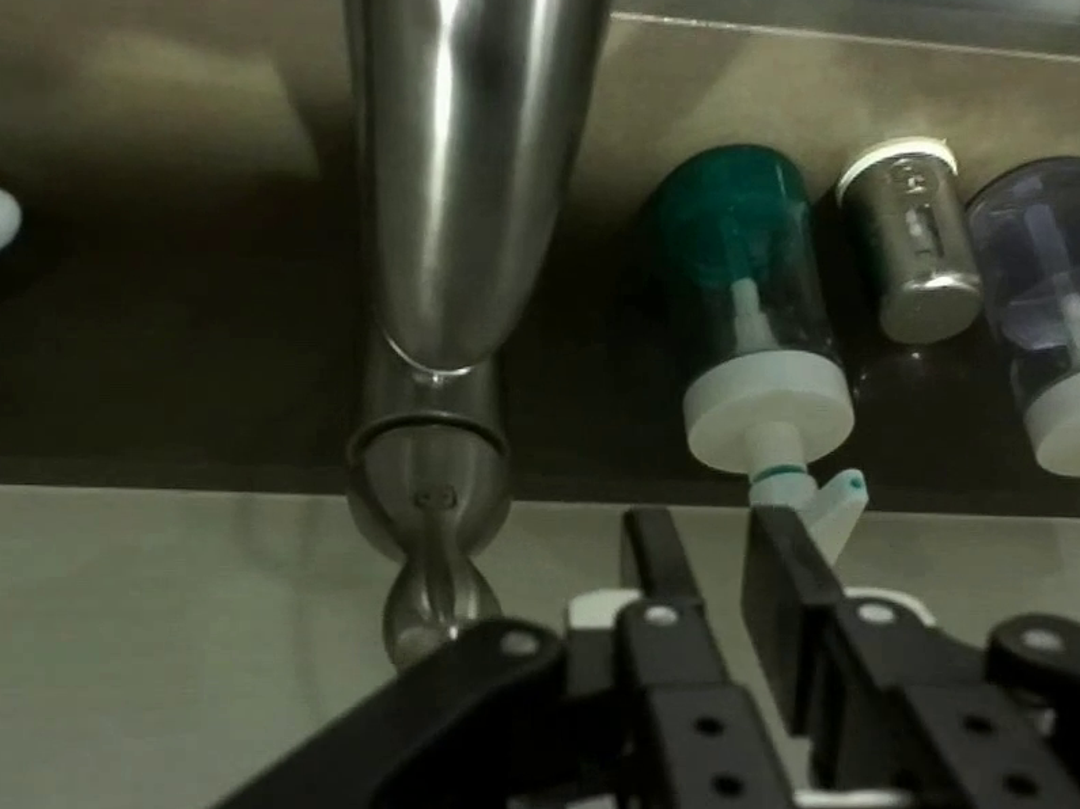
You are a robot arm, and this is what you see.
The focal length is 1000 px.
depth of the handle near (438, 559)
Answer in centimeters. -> ~26.8 cm
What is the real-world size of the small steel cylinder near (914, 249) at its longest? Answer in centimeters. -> ~8.1 cm
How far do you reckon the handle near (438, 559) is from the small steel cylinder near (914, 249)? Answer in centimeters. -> ~22.1 cm
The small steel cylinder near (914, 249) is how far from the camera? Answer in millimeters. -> ~367 mm
